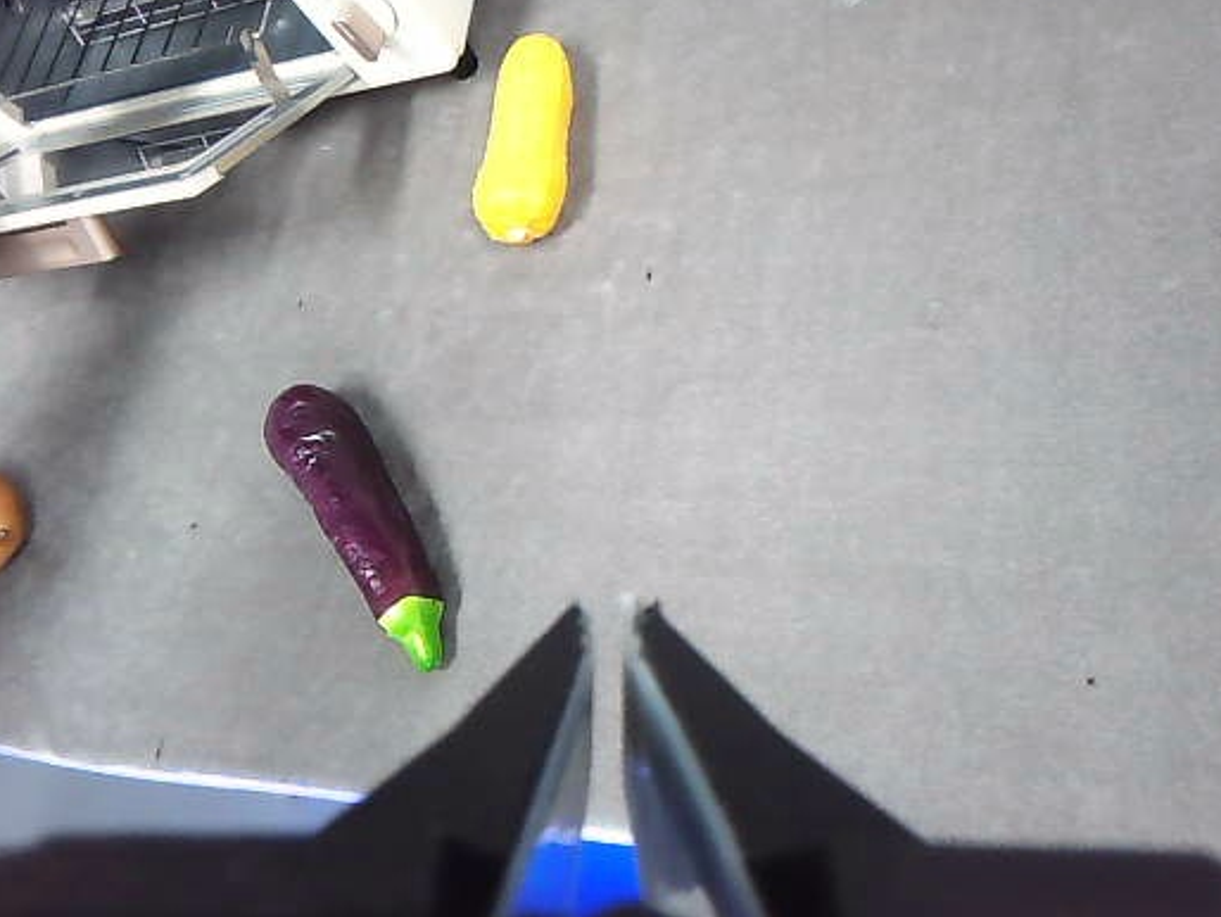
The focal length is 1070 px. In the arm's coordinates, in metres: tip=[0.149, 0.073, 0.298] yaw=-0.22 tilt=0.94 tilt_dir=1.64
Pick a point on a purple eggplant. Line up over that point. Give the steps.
Purple eggplant: pixel (319, 438)
Going straight down, the gripper lands at: (917, 887)
Gap right in the picture ≈ -0.250 m
Gap up in the picture ≈ 0.201 m
Picture right, in the arm's axes = (cos(yaw), sin(yaw)) = (cos(-0.22), sin(-0.22)) = (0.976, -0.218)
Picture up, in the arm's axes = (-sin(yaw), cos(yaw)) = (0.218, 0.976)
Move = gap right × picture right + gap up × picture up = -0.250 × (0.976, -0.218) + 0.201 × (0.218, 0.976) = (-0.200, 0.251) m
Goal = tip + move = (0.149, 0.073) + (-0.200, 0.251) = (-0.051, 0.324) m
Distance to move = √((-0.200)² + 0.251²) = 0.321 m
Already lined up (within 0.02 m)? 0.321 ≥ 0.02, so no
